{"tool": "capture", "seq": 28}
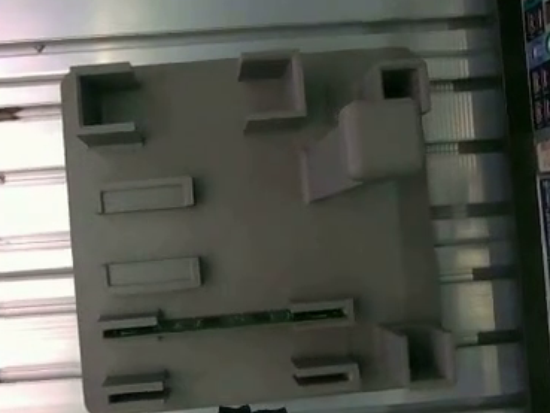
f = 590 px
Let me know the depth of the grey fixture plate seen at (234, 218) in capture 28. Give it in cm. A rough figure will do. Approximately 35cm.
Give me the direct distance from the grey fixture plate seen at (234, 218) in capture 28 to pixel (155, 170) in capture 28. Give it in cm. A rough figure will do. Approximately 6cm.
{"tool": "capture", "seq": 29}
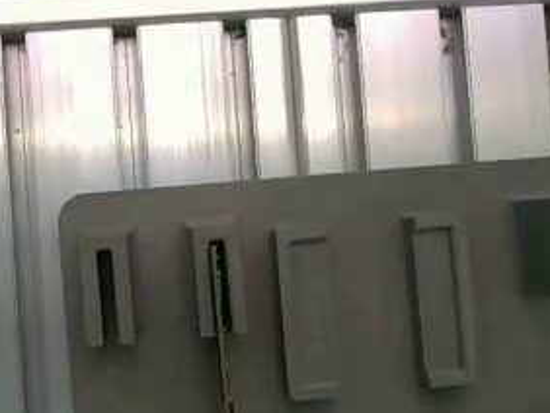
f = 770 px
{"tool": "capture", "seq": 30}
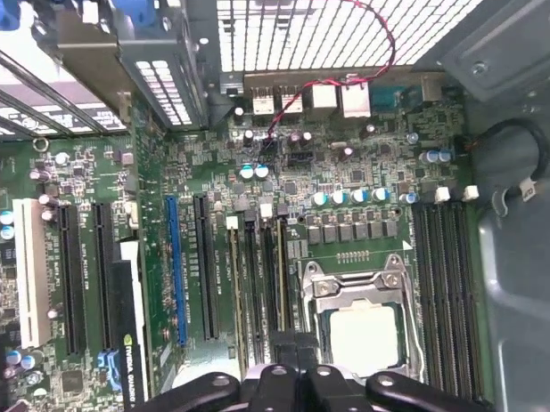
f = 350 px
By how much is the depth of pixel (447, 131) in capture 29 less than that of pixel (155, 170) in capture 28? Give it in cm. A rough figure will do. 6cm.
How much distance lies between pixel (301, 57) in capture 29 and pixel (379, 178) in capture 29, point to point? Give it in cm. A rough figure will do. Approximately 5cm.
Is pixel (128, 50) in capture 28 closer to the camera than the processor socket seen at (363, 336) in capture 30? Nope.
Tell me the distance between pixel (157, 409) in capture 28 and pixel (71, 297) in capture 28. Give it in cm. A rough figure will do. Approximately 8cm.
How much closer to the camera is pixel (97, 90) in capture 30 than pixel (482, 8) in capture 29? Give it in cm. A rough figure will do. 14cm.
